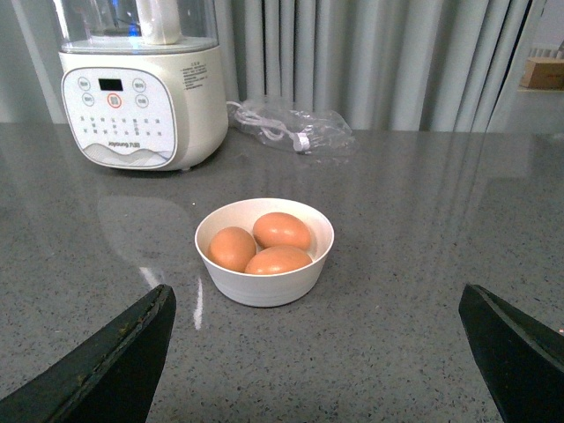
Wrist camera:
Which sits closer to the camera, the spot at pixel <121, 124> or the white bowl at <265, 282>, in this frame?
white bowl at <265, 282>
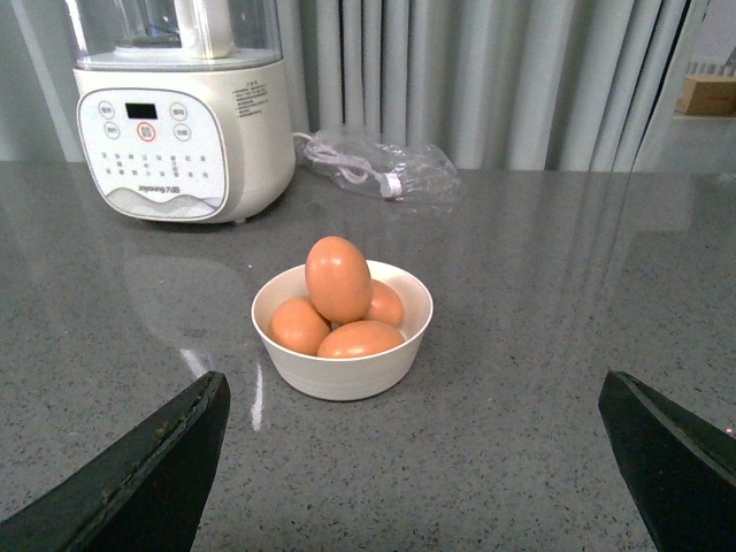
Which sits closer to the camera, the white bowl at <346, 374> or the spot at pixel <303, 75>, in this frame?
white bowl at <346, 374>
